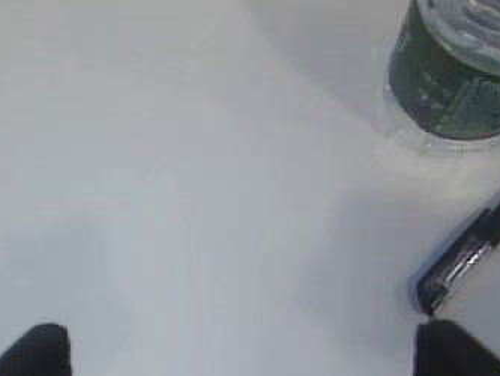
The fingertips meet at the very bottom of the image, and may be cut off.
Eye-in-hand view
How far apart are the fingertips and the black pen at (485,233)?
207 millimetres
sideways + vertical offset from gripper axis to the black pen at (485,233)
right: 101 millimetres and down: 55 millimetres
